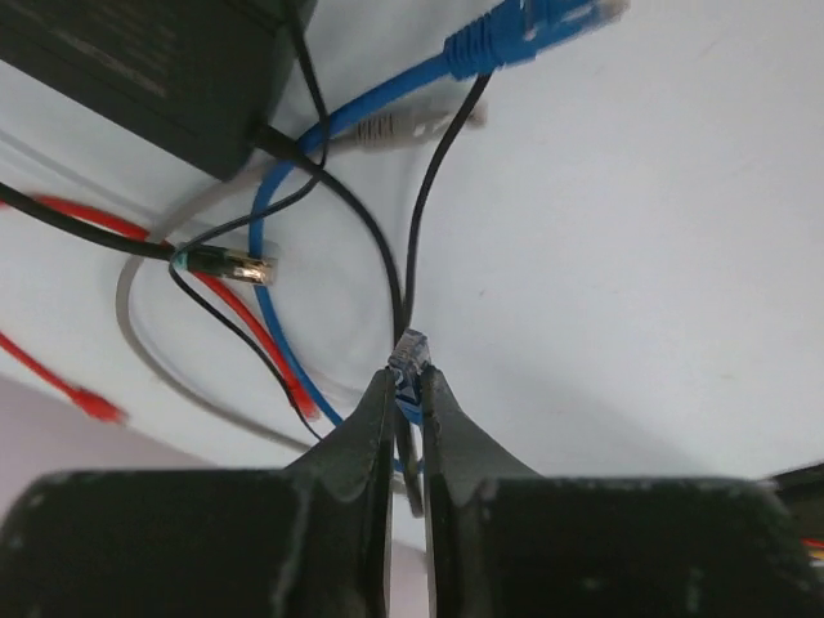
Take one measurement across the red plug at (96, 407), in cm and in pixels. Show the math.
Actual span ≈ 4.7 cm
Opposite edges: (73, 393), (122, 423)
Span in pixels = √((122 - 73)² + (423 - 393)²) = 57 px
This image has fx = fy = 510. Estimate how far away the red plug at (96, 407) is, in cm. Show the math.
Distance from the camera = focal length × actual span / span in pixels = 510 × 4.7 / 57 = 42.1 cm
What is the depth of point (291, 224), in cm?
22.1
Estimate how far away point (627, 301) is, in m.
0.22
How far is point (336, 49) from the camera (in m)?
0.16
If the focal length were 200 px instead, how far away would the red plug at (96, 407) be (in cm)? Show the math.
Distance from the camera = focal length × actual span / span in pixels = 200 × 4.7 / 57 = 16.5 cm
